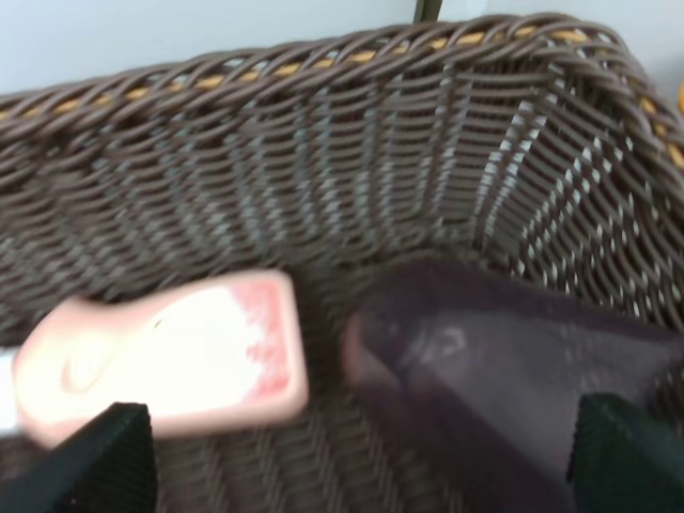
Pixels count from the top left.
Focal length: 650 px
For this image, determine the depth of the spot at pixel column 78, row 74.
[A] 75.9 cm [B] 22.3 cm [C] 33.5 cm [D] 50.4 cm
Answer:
[C]
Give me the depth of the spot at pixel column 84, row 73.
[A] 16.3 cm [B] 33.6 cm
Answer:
[B]
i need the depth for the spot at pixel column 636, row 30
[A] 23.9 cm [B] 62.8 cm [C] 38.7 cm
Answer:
[C]
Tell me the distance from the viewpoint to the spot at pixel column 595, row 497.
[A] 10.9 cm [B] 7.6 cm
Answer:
[A]
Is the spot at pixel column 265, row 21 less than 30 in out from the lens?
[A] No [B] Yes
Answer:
[B]
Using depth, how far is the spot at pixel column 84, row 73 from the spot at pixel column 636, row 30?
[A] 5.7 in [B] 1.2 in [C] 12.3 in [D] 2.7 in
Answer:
[C]
